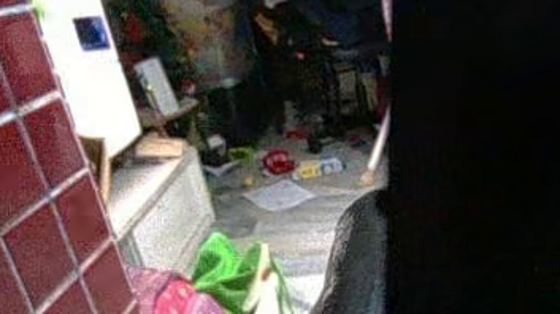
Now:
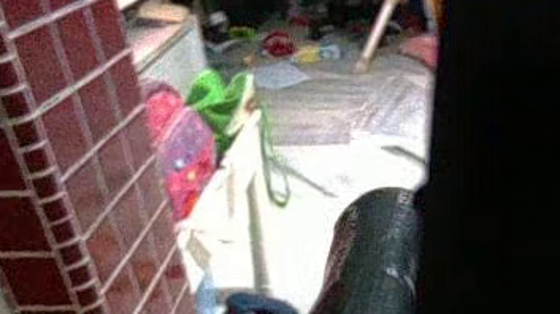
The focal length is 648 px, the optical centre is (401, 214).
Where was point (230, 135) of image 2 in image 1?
[248, 311]
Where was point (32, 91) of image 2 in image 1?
out of view
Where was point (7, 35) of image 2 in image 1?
out of view
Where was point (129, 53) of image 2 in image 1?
[138, 306]
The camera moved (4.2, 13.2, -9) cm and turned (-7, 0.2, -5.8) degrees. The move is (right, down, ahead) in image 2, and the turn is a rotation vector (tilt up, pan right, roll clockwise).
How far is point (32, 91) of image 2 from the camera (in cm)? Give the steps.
In image 1: out of view, so can't triangulate
Depth by eye ≈ 42.9 cm
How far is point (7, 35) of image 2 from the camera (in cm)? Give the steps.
In image 1: out of view, so can't triangulate
Depth by eye ≈ 40.2 cm
